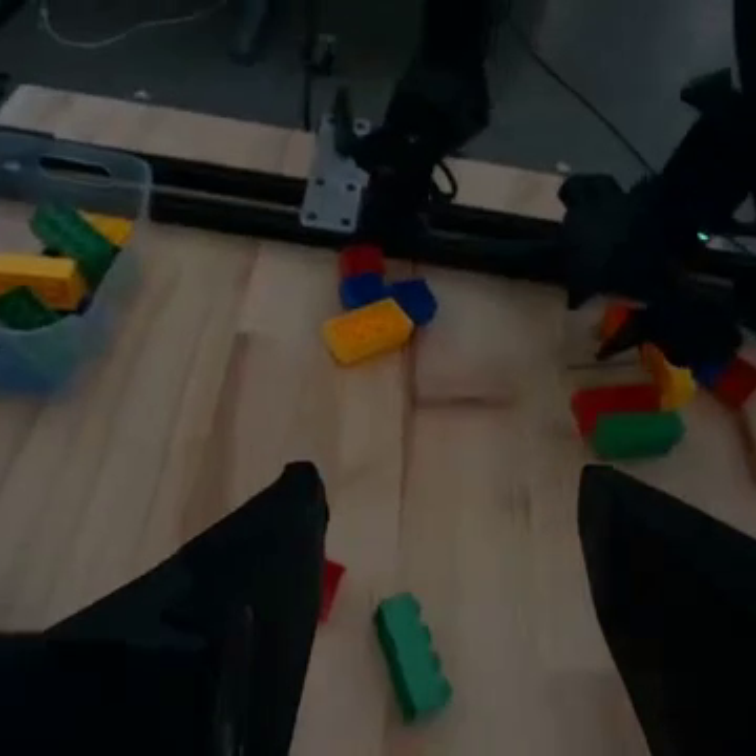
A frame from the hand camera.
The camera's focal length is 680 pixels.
End to end, the green brick @ (421, 683) spans about 6.4 cm.
Width-wise, the green brick @ (421, 683) comes in at 2.8 cm.
The distance from the green brick @ (421, 683) to the small red brick @ (612, 400) is 27.1 cm.
